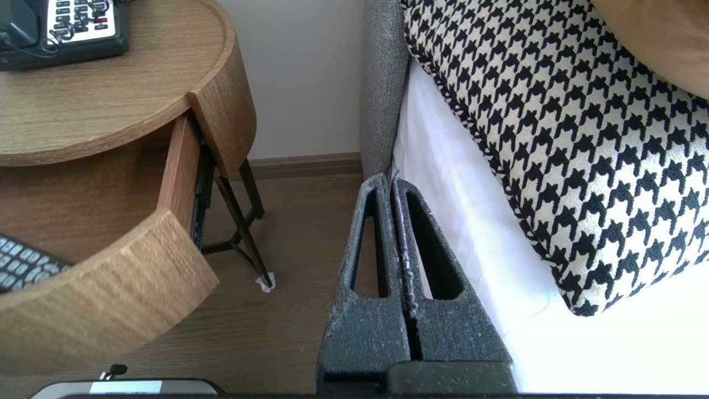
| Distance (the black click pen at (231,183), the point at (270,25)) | not visible |
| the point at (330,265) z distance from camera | 0.863 m |
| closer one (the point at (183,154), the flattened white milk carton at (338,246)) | no flattened white milk carton in view |
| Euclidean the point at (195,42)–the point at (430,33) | 0.313 m |
